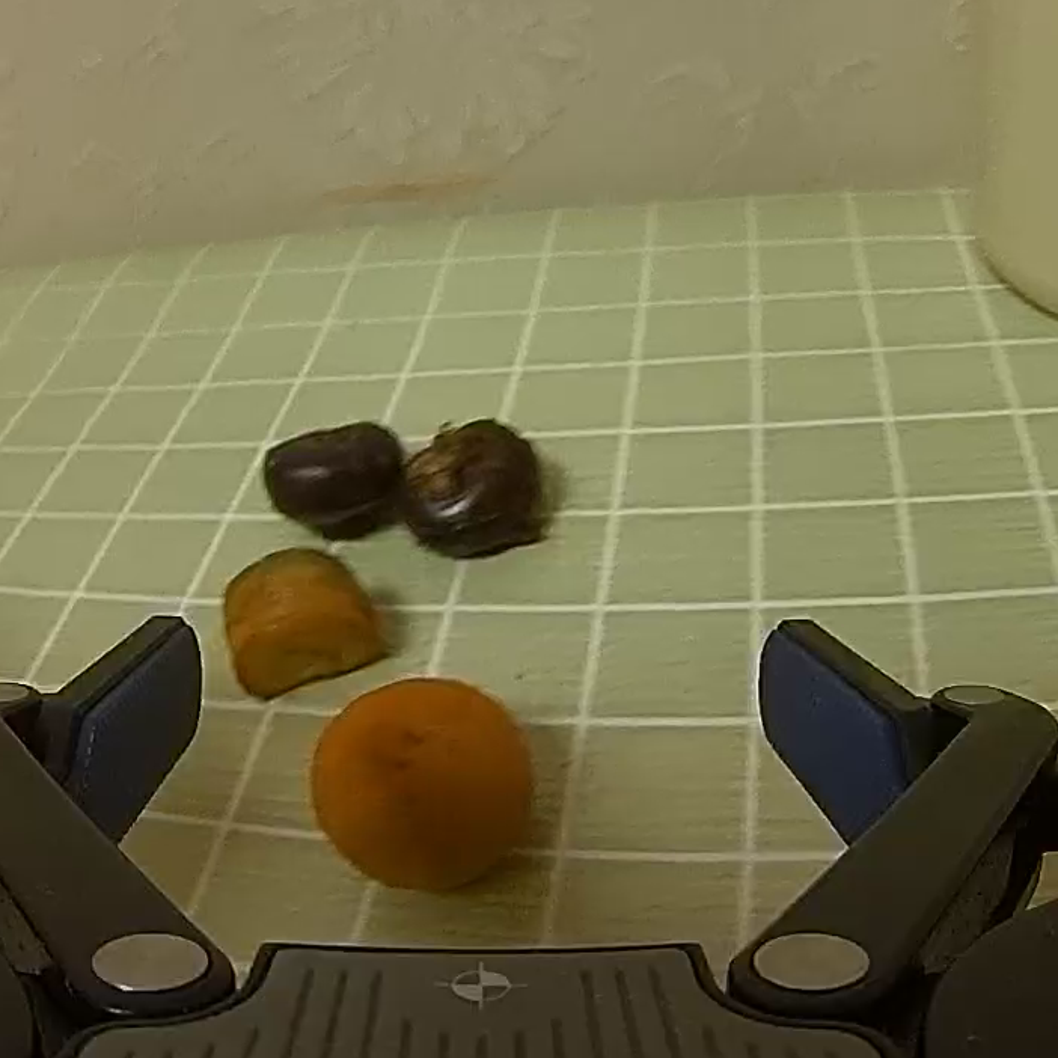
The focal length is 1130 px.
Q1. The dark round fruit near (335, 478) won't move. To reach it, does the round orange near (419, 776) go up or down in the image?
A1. Up

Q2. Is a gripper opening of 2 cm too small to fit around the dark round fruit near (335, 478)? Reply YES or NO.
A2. YES

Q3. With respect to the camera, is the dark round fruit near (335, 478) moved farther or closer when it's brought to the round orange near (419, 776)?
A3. Closer

